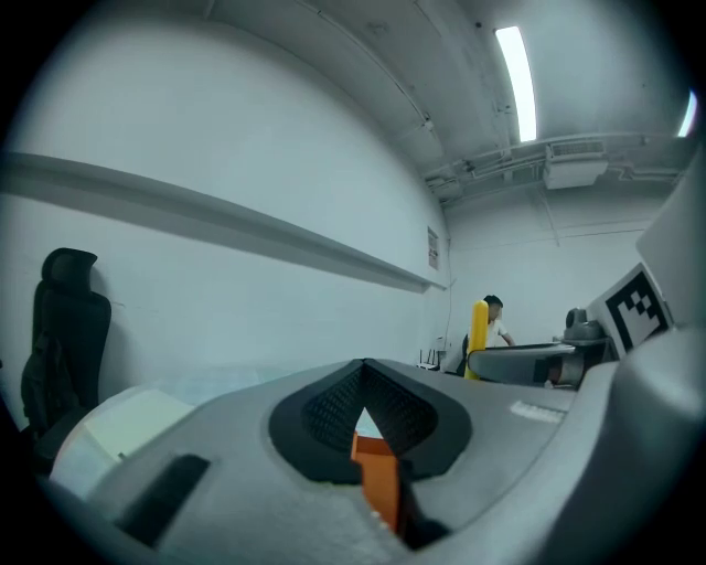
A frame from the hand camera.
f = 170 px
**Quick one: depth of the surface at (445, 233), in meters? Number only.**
2.63

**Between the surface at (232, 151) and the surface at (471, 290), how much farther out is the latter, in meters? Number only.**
1.75

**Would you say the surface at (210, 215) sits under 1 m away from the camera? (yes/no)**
Yes.

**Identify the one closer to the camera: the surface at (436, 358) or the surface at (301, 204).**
surface at (301, 204)

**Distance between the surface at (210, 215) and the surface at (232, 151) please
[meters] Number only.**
0.31

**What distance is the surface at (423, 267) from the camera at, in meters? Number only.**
1.83

